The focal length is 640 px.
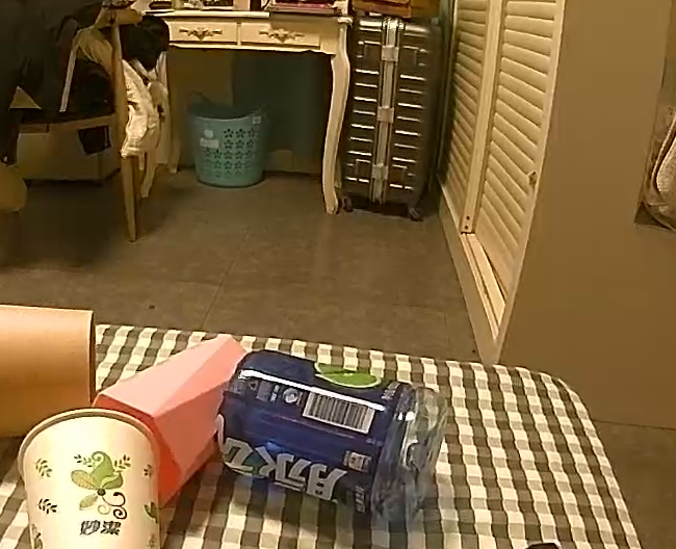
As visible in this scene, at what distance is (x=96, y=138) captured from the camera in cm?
219.6

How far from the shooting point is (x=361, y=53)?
2089 mm

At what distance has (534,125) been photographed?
139.3 centimetres

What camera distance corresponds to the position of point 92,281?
5.427 feet

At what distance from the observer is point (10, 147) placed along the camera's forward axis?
1598mm

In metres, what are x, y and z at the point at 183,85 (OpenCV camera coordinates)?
(-0.616, -0.797, 2.536)

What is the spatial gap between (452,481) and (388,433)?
0.269ft

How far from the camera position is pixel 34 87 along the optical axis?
4.554 feet

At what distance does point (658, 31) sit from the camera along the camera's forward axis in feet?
3.153

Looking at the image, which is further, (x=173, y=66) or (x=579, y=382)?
(x=173, y=66)

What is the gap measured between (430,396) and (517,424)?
0.401ft

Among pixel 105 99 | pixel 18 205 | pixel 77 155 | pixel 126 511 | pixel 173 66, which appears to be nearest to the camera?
pixel 126 511

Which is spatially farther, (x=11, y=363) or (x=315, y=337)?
(x=315, y=337)

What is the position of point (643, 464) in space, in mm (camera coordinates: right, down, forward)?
(640, 363, 1171)

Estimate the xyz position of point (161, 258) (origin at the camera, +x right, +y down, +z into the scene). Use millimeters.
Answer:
(-512, -52, 1829)

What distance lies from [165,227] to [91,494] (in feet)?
6.208

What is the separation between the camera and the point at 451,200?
2204 millimetres

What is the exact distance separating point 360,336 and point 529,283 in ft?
1.640

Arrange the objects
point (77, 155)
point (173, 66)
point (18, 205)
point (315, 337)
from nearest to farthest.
point (315, 337) < point (18, 205) < point (77, 155) < point (173, 66)

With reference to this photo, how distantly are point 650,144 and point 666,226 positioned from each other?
16.0cm

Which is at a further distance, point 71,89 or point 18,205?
point 18,205

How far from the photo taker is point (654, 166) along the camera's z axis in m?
1.064

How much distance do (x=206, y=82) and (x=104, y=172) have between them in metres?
0.576
